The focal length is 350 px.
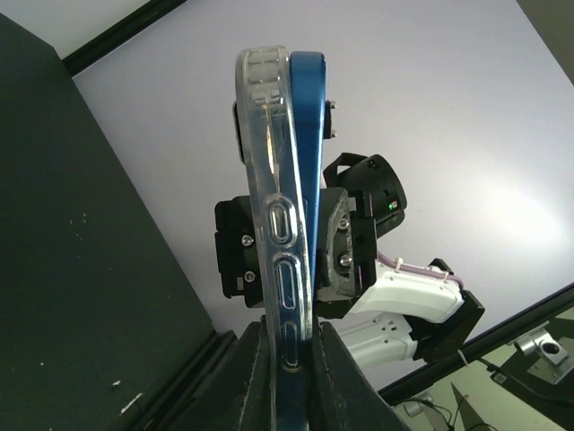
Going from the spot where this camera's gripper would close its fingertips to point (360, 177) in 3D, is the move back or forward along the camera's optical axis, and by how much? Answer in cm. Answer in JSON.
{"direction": "forward", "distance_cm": 19.7}

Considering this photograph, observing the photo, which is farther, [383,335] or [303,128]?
[383,335]

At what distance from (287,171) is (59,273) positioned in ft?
1.491

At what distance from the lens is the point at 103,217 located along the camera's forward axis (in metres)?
0.576

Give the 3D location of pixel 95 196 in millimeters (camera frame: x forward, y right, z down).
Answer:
(588, -323, -38)

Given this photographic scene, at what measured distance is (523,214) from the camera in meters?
0.756

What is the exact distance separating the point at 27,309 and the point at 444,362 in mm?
756

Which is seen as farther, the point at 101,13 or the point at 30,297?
the point at 101,13

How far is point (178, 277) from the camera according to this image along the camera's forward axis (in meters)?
0.717

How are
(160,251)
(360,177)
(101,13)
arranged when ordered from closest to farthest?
(360,177), (160,251), (101,13)

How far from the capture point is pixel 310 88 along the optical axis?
0.070m

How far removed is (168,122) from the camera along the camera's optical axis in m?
0.817

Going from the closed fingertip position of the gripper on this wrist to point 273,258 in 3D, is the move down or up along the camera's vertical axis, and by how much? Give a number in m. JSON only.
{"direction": "up", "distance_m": 0.025}

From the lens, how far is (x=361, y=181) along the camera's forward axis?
292 millimetres

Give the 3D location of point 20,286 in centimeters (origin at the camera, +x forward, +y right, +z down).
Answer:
(36.2, -27.8, 7.1)

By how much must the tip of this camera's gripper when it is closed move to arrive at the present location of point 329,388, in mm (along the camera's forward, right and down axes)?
(-36, 6, -4)

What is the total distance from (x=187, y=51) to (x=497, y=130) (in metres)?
0.720

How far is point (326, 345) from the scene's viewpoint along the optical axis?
75mm

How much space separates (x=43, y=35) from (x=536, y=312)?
3.914 feet

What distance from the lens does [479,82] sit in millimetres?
768

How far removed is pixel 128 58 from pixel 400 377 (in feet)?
3.147

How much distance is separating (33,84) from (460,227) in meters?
0.866

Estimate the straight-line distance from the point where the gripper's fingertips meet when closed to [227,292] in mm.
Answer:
136

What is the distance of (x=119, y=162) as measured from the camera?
2.453ft

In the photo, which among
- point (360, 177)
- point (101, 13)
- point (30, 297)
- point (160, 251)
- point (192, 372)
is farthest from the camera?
point (101, 13)

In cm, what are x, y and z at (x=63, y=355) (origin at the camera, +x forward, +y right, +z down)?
(36.6, -23.6, 14.3)

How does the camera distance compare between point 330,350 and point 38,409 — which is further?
point 38,409
